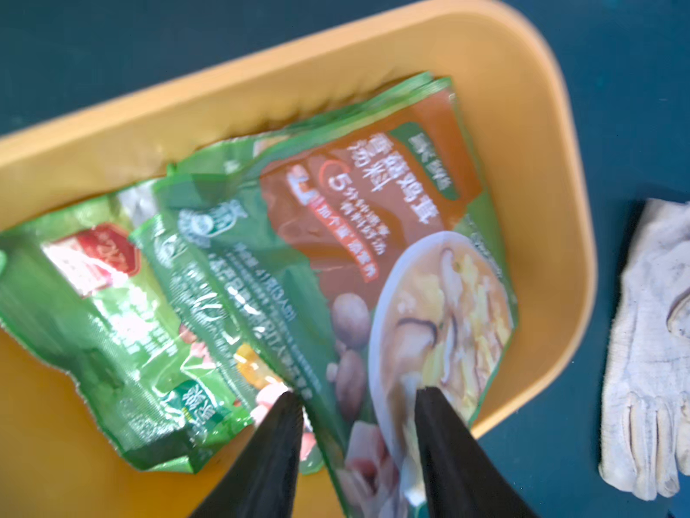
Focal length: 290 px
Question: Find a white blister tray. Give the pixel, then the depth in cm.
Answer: There isn't a white blister tray in this view.

